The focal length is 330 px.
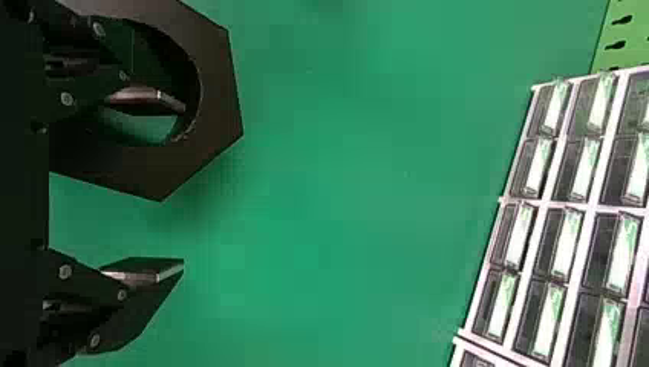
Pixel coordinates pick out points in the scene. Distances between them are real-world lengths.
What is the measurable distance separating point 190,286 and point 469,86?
32.8cm

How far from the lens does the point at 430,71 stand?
0.319 metres

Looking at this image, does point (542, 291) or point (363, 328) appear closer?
point (363, 328)

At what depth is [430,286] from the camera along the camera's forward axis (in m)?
0.337

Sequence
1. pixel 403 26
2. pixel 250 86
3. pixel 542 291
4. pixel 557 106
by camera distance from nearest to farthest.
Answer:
pixel 250 86
pixel 403 26
pixel 542 291
pixel 557 106

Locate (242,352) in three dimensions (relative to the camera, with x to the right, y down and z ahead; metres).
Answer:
(-0.060, 0.119, 0.235)

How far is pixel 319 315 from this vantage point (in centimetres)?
26.7

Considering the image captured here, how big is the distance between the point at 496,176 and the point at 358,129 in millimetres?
211

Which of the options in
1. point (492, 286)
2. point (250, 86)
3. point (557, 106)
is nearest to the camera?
point (250, 86)

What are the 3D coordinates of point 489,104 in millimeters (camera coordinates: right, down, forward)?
(186, -93, 375)

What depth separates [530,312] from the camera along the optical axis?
32.0 cm

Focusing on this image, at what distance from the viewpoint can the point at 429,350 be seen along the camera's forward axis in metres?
0.339

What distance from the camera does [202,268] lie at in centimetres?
21.8

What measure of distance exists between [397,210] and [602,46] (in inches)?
20.30

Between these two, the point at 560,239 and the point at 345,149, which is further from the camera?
the point at 560,239

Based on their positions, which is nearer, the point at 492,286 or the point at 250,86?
the point at 250,86

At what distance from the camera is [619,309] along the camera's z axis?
270 millimetres

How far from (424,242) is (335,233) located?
4.25 inches

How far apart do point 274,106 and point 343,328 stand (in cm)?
19.0

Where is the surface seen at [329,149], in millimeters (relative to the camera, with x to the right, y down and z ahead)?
(3, -30, 264)

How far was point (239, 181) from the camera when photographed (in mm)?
228

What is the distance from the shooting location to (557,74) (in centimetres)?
46.4

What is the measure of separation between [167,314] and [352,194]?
0.523 ft
